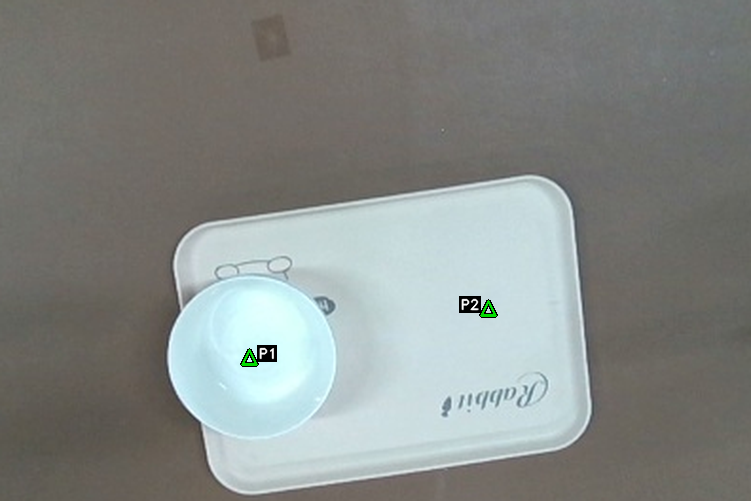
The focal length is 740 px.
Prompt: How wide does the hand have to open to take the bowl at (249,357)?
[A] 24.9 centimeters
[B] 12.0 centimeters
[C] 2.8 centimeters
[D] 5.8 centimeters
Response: [B] 12.0 centimeters

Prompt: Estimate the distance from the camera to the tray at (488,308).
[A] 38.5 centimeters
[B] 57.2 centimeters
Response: [B] 57.2 centimeters

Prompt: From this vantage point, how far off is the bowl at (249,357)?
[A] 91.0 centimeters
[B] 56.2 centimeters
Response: [B] 56.2 centimeters

